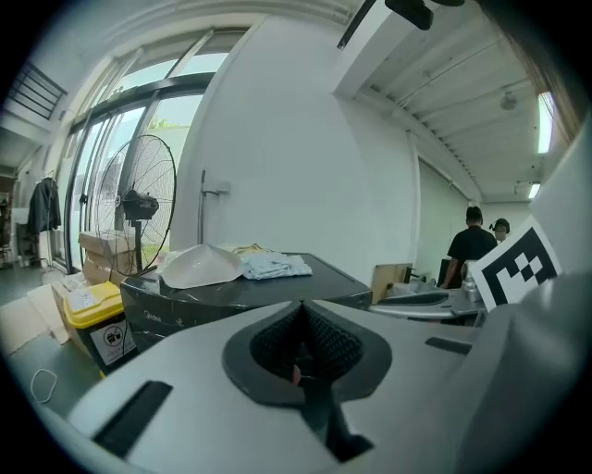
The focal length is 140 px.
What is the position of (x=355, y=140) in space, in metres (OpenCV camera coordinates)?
(0.536, -0.886, 1.102)

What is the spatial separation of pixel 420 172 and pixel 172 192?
9.546 feet

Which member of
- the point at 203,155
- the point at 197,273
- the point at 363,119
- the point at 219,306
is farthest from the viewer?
the point at 363,119

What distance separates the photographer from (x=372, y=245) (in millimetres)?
1242

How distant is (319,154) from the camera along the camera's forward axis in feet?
3.317

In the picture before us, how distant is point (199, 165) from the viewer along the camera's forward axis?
0.769 m

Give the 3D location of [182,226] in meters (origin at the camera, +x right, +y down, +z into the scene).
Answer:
(-0.761, -0.059, 0.769)

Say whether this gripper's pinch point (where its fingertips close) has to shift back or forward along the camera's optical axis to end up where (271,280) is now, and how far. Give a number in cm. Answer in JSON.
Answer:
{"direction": "forward", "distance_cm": 22.3}

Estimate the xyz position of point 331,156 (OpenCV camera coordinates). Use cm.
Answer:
(27.5, -64.3, 104.3)

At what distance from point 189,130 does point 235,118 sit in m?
0.352

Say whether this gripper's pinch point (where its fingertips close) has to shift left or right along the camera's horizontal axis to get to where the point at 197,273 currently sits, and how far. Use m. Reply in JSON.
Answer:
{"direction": "left", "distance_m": 0.214}

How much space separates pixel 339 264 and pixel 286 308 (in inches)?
44.42

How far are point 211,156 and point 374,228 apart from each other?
1460 mm

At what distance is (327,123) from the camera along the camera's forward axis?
3.308 feet

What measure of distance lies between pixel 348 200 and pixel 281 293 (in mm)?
1049

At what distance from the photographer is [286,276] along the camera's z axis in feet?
1.208

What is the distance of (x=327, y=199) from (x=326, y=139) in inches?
20.50

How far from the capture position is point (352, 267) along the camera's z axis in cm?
119.1

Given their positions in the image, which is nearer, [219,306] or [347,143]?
[219,306]

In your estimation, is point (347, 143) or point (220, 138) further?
point (347, 143)

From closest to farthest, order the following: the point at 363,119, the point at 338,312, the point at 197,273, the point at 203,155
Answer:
1. the point at 338,312
2. the point at 197,273
3. the point at 203,155
4. the point at 363,119

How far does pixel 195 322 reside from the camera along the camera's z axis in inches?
7.39

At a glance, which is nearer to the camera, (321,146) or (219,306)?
(219,306)

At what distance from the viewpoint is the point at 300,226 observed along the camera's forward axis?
101.6cm

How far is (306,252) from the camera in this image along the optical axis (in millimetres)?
1047

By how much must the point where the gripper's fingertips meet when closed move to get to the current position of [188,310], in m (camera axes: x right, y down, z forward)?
(-0.196, 0.076, 0.076)

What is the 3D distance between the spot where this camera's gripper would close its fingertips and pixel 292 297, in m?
0.161
